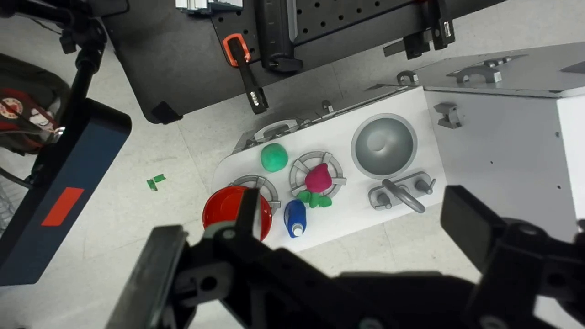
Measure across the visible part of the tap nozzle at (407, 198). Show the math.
Physical span ≈ 12.2 cm
Edge pixels: (383, 180), (424, 211)
Span in pixels = √((424 − 383)² + (211 − 180)²) = 51 px
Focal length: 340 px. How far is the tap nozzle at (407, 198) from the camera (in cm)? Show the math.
Depth = focal length × physical span ÷ span in pixels = 340 × 12.2 ÷ 51 = 81.3 cm
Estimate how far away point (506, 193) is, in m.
0.658
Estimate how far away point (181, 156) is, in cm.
127.7
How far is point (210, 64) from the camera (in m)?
0.474
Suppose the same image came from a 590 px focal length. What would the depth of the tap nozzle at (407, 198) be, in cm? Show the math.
Depth = focal length × physical span ÷ span in pixels = 590 × 12.2 ÷ 51 = 141.1 cm
